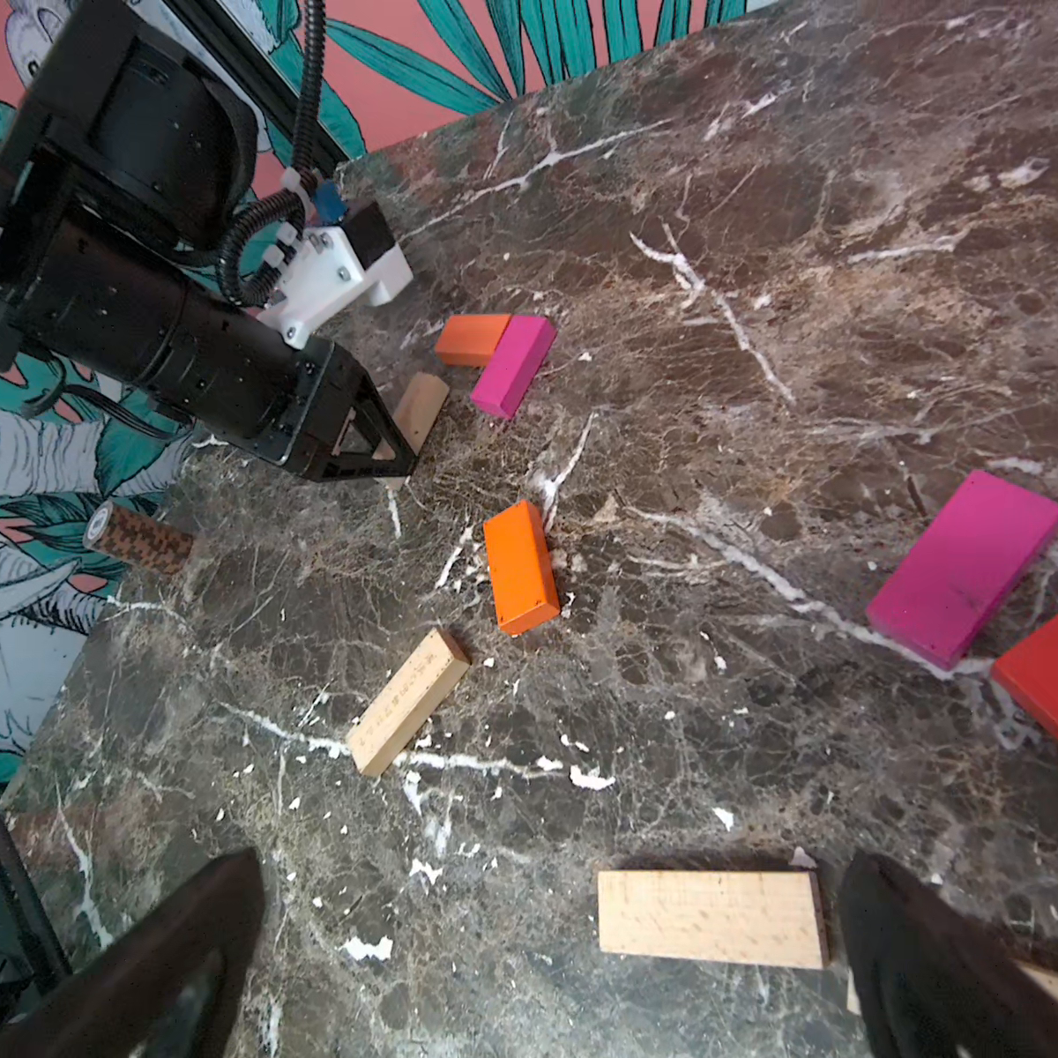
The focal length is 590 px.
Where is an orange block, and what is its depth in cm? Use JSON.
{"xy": [520, 563], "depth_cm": 30.0}
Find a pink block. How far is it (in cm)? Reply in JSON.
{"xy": [949, 585], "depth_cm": 19.8}
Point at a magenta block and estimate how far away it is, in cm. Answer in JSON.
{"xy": [526, 339], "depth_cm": 36.6}
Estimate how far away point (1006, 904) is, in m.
0.173
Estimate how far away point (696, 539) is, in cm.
27.0
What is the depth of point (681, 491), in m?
0.284
